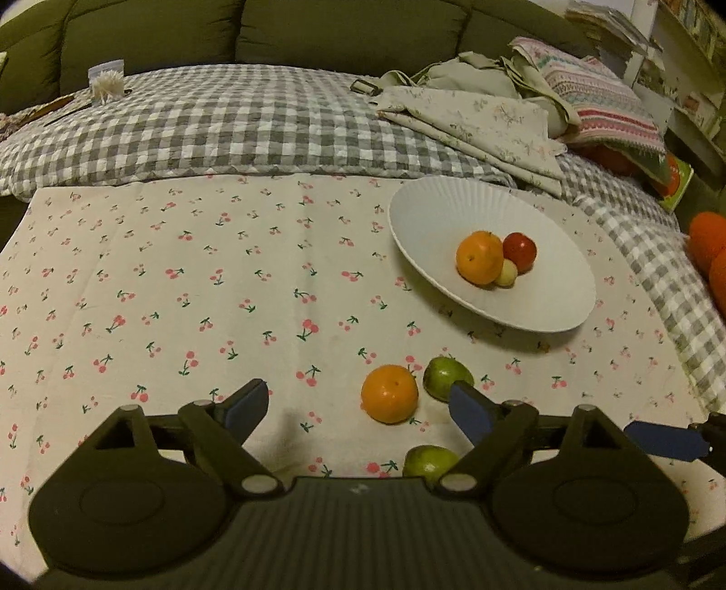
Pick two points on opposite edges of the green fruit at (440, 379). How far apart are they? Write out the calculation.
Real span ~ 2.9 cm
Opposite edges: (425, 390), (463, 365)
Apparent span = sqrt((463 - 425)**2 + (390 - 365)**2) = 45 px
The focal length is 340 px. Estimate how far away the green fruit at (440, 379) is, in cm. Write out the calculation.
Depth = focal length * real span / apparent span = 340 * 2.9 / 45 = 21.9 cm
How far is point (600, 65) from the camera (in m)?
0.538
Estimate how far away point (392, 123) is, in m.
0.413
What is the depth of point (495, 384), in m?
0.226
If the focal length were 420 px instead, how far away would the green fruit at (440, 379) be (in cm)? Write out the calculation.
Depth = focal length * real span / apparent span = 420 * 2.9 / 45 = 27.1 cm
